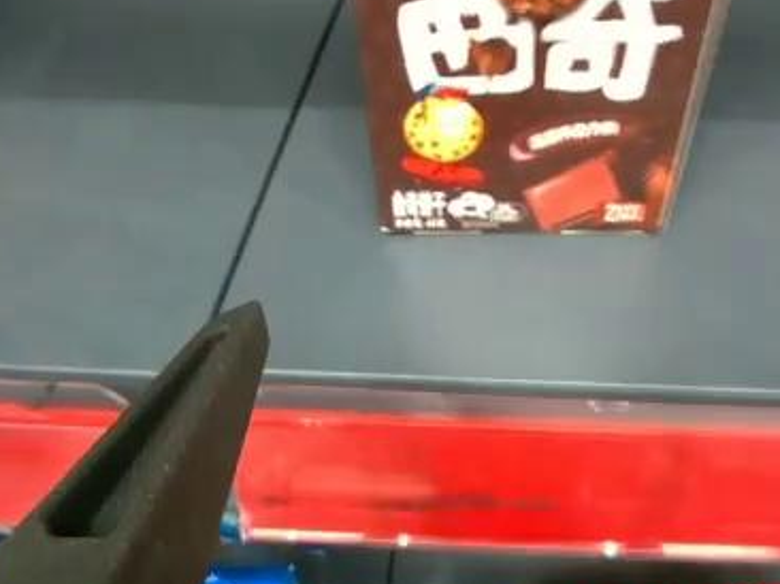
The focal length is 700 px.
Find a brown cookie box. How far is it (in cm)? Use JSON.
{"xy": [535, 94], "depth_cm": 18.5}
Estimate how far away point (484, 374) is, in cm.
19.0
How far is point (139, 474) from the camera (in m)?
0.083
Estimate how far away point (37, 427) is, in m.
0.186
